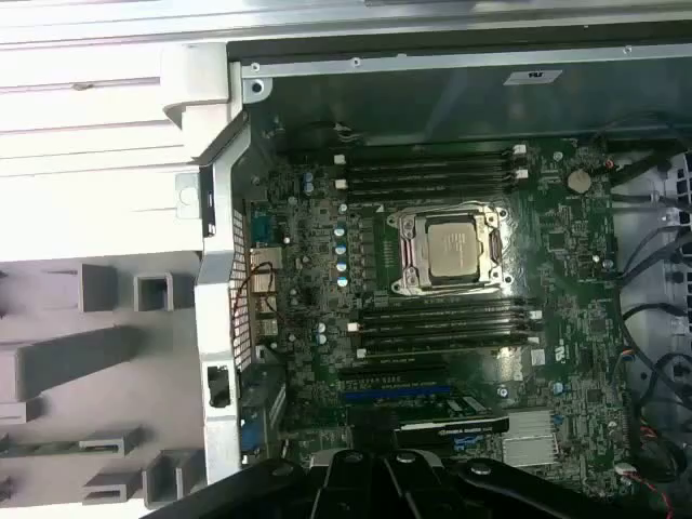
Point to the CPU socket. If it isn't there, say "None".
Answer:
x=448, y=245
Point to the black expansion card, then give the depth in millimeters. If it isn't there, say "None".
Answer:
x=454, y=426, 286 mm
